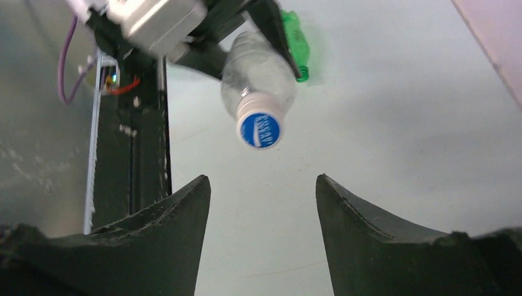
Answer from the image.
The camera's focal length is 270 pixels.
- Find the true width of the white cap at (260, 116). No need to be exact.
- It's about 28 millimetres across.
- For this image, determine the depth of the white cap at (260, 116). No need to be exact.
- The depth is 156 millimetres.
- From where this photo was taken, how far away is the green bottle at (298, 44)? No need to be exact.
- It's about 501 millimetres away.
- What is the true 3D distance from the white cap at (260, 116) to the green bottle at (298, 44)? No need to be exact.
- Around 394 millimetres, point to point.
